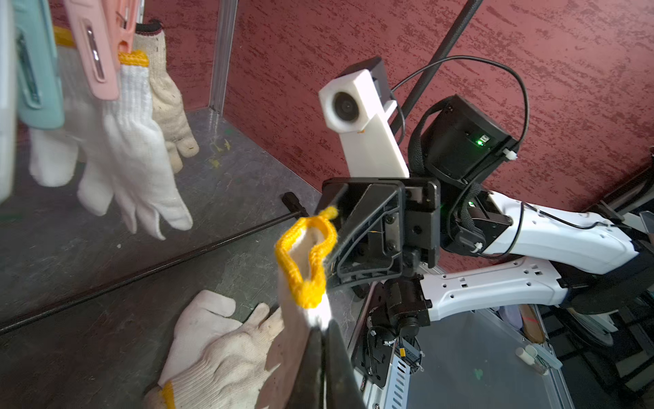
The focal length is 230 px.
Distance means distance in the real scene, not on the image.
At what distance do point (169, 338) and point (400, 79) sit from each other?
661 mm

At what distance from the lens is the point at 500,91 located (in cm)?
48.8

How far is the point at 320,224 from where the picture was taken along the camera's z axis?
11.1 centimetres

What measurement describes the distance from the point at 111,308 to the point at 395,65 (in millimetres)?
693

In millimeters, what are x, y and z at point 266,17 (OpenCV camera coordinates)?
(-160, -476, 629)

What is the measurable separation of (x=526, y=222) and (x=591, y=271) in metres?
0.141

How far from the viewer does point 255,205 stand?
1.902 ft

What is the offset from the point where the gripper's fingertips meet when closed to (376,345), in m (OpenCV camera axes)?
(0.102, 0.213, 0.357)

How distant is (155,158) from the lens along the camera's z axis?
17.7 centimetres

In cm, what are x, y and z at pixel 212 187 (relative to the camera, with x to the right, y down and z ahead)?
(-27.3, -3.4, 55.8)

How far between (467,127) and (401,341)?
17.63 inches

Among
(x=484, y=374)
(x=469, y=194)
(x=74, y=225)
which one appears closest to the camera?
(x=469, y=194)

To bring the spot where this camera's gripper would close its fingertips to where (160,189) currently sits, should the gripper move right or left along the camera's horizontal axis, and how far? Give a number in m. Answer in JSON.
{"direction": "left", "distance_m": 0.138}

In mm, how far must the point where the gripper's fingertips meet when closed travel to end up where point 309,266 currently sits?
26

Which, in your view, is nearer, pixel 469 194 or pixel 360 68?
pixel 360 68

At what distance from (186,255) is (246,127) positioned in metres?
0.532

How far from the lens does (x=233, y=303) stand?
39.6 cm

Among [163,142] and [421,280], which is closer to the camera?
[163,142]

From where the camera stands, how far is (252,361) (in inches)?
12.95

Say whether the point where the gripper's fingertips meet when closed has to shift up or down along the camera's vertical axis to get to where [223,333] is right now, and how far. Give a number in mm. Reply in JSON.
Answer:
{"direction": "down", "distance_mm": 136}

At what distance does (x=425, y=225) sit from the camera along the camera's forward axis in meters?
0.169

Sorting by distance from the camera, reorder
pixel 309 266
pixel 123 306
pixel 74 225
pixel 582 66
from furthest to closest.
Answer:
pixel 582 66 > pixel 74 225 > pixel 123 306 > pixel 309 266

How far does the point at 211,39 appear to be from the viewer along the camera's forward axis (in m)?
0.677

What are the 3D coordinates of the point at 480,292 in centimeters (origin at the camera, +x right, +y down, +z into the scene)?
(25.1, 13.4, 36.8)

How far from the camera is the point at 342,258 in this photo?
132mm

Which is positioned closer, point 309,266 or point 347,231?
point 309,266

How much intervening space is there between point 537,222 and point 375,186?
24.0 centimetres
